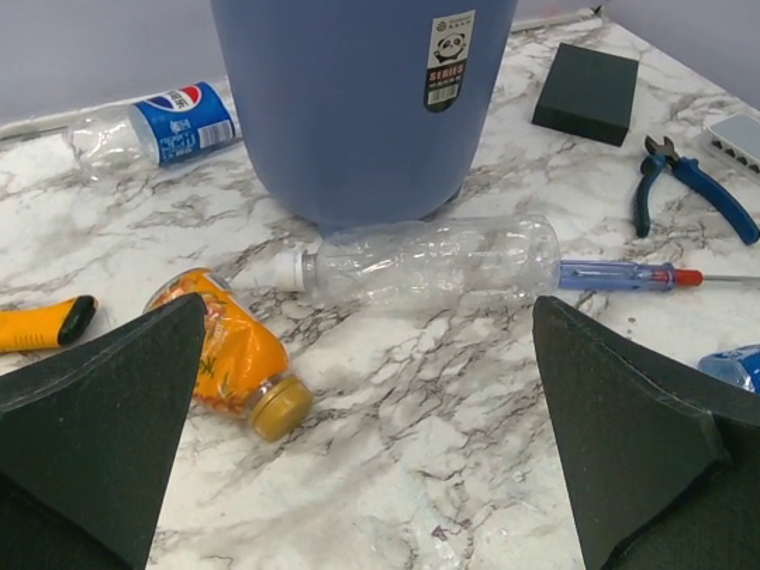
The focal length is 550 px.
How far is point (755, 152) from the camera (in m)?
0.569
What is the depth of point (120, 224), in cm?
47.3
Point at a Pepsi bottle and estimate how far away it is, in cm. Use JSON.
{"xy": [121, 141], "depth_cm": 50.5}
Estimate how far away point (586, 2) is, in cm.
84.1
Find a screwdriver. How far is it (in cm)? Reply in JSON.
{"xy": [580, 275], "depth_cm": 44.5}
